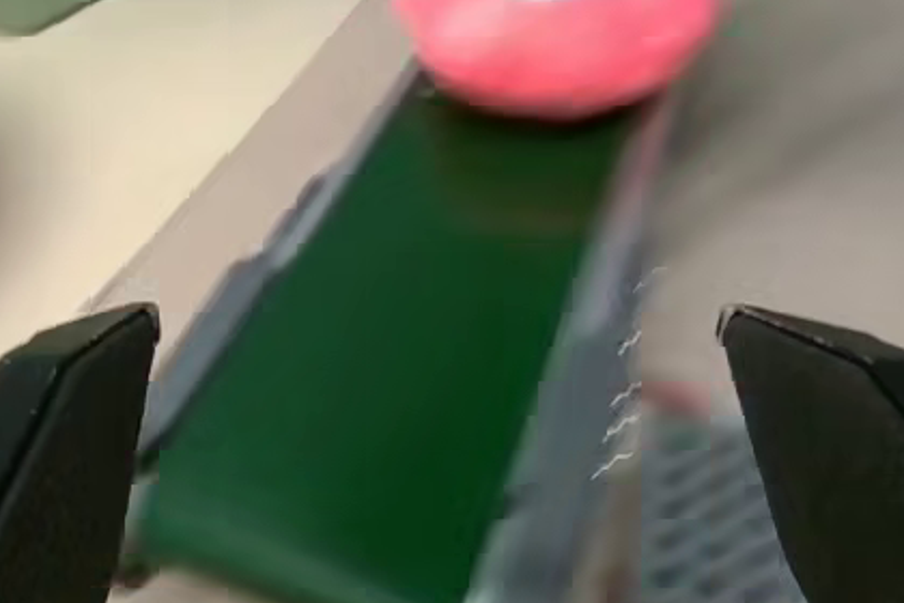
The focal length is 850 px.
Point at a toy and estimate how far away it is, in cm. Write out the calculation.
Pixel: (560, 3)
Endpoints: (399, 16), (715, 16)
Size in pixels = 715 - 399 = 316 px
Real size: about 10.1 cm
Distance from the camera = focal length * real size / size in pixels = 850 * 10.1 / 316 = 27.2 cm
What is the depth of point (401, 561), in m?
0.171
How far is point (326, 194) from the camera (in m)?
0.264
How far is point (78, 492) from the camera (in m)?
0.074
